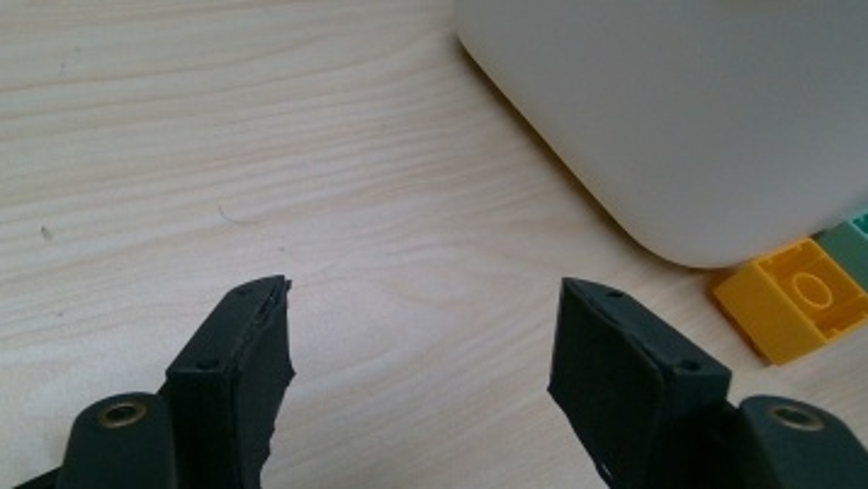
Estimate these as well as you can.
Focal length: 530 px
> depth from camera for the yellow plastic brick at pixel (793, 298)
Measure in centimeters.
Around 16.7 cm.
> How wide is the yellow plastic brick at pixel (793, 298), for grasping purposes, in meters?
That'd be about 0.036 m.
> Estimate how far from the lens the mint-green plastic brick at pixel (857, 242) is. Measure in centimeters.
About 18.5 cm from the camera.
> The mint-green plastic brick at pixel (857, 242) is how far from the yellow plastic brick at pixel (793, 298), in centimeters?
They're about 4.5 cm apart.
